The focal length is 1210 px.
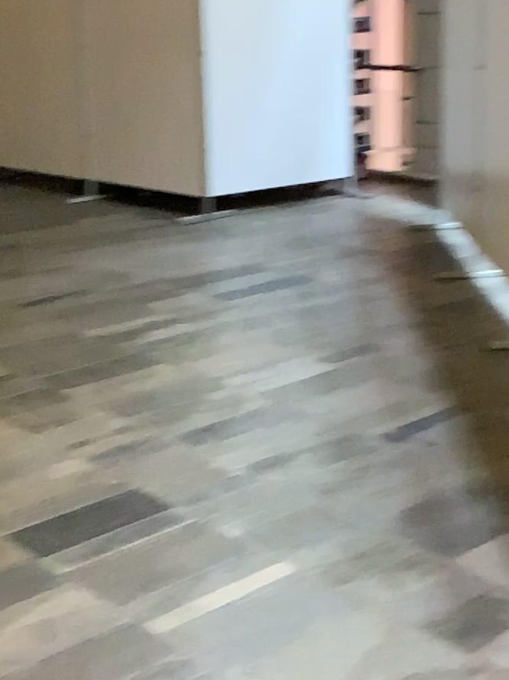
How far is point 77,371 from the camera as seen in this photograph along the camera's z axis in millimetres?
4723

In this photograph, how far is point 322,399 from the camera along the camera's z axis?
4.40m

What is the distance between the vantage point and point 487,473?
3744 mm

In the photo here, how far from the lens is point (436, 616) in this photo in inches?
115

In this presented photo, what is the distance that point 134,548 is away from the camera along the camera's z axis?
131 inches

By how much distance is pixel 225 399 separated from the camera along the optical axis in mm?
4416
